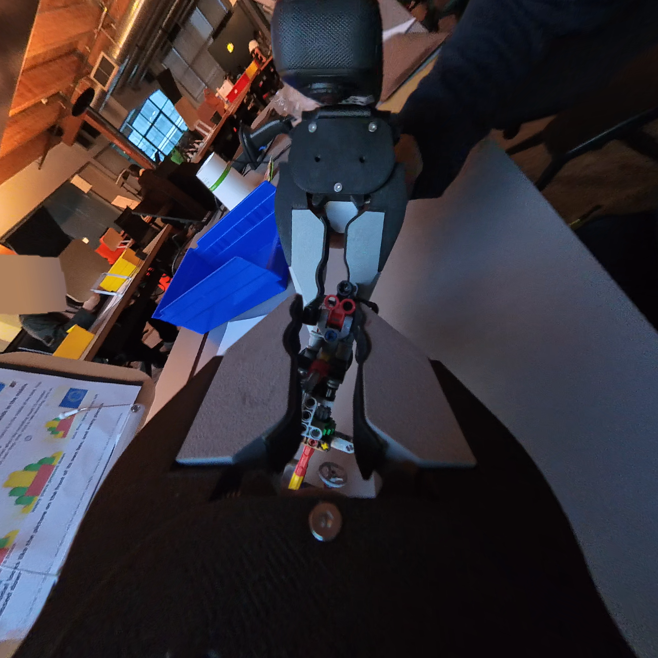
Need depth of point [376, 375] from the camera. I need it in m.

Roughly 0.087 meters.

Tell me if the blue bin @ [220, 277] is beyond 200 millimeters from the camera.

yes

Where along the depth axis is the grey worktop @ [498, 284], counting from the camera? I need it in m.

I'd estimate 0.236 meters.

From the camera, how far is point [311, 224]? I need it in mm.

Roughly 199 millimeters from the viewpoint.

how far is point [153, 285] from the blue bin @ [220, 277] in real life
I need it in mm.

About 1802 millimeters apart.

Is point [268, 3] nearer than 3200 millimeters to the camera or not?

yes

